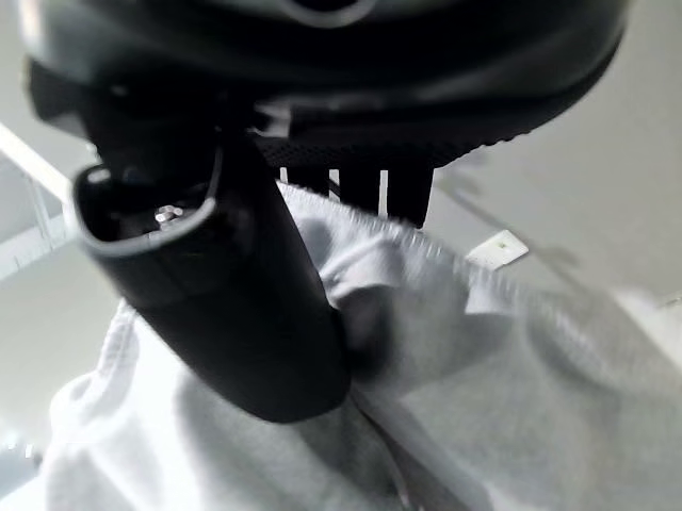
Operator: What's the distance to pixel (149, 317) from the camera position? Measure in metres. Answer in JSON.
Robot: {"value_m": 0.06}
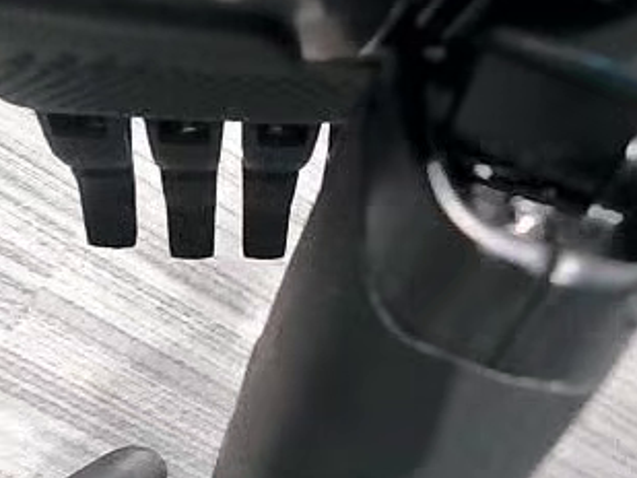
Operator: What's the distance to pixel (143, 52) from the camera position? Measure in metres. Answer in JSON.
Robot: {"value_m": 0.06}
